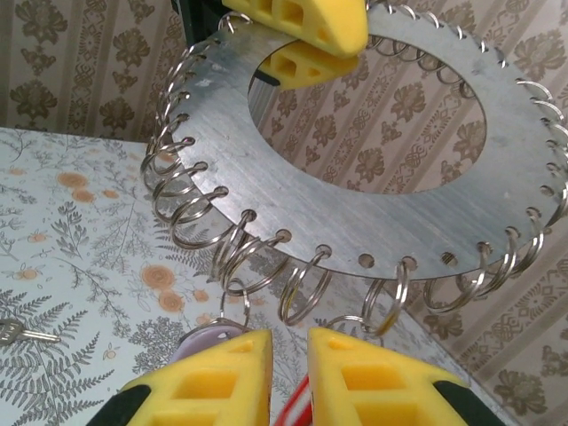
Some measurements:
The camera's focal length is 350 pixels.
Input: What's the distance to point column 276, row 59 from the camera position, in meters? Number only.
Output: 0.155
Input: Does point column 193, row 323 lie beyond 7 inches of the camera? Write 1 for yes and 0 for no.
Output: 1
